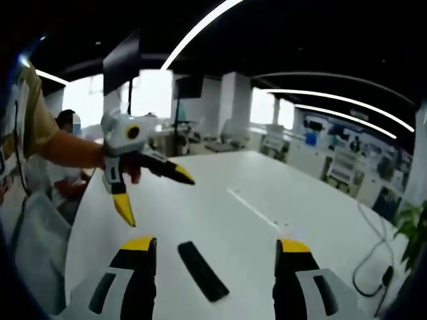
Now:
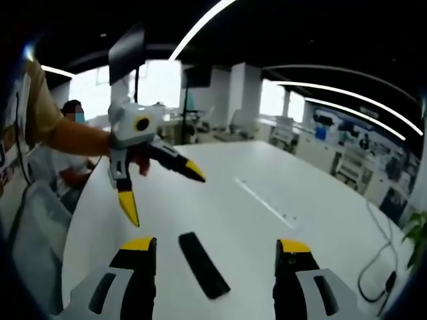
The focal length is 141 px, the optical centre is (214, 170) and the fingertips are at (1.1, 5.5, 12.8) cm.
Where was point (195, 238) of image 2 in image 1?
[193, 247]
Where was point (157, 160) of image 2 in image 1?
[148, 167]
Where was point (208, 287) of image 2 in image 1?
[208, 291]
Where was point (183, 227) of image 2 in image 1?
[180, 236]
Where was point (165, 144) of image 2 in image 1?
[156, 152]
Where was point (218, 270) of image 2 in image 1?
[216, 275]
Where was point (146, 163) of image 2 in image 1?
[137, 171]
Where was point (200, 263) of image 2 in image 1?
[199, 269]
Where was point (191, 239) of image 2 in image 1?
[189, 248]
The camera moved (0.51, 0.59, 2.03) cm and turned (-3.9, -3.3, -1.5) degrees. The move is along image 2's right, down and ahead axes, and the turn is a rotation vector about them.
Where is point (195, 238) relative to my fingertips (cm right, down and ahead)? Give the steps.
Match in image 1: (193, 247)
Lens distortion: too large to triangulate
Depth ≈ 26.9 cm
Right of the camera ≈ -4.0 cm
Down from the camera ≈ 14.1 cm
Offset = (right, down, depth) − fingertips = (-4.0, 14.1, 26.9) − (1.1, 5.5, 12.8) = (-5.1, 8.6, 14.1) cm
Between the fingers? no
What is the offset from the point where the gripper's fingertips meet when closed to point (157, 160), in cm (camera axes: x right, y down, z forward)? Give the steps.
Match in image 1: (148, 167)
Lens distortion: small
Without the rotation = (148, 167) rotated by (3.9, 3.3, 1.5) degrees = (158, 156)
Disparity in y = 156 − 160 = -4 px, too small to triangulate
Depth ≈ 25.2 cm
Right of the camera ≈ -10.8 cm
Down from the camera ≈ -2.0 cm
Offset = (right, down, depth) − fingertips = (-10.8, -2.0, 25.2) − (1.1, 5.5, 12.8) = (-11.9, -7.5, 12.4) cm
Between the fingers? no
